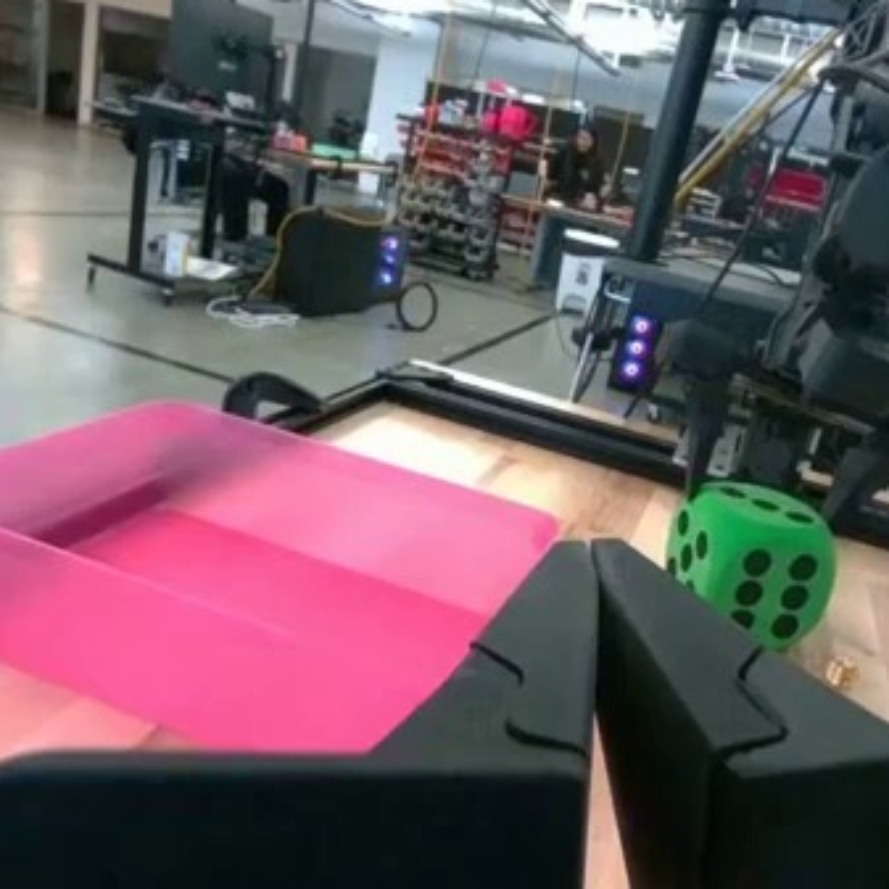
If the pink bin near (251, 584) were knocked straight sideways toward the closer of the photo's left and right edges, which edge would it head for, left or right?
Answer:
left
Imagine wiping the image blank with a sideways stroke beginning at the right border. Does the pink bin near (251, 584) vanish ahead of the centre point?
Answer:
no
